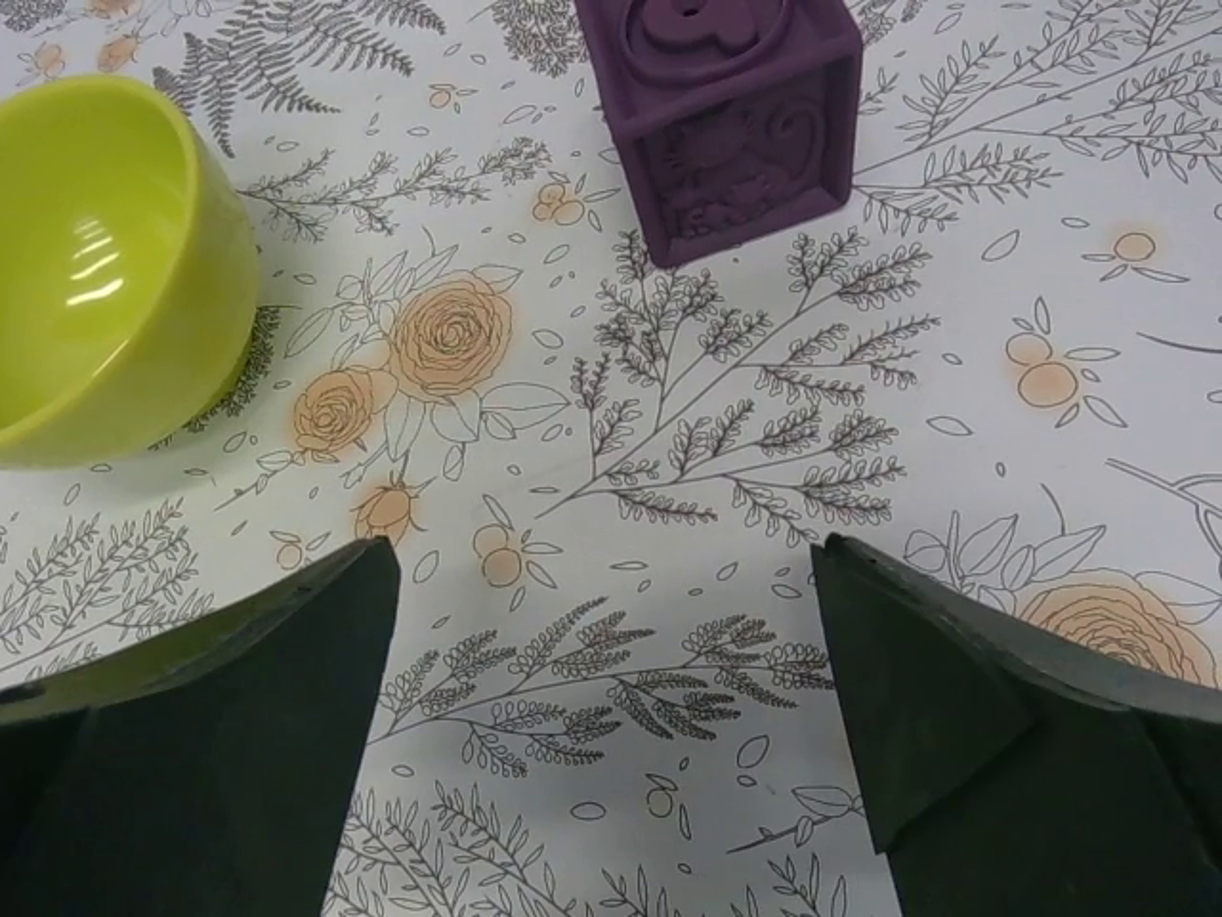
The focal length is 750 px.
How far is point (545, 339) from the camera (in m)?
0.21
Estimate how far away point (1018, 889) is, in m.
0.08
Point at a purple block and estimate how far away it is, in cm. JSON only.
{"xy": [728, 94], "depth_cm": 15.4}
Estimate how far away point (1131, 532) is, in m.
0.16
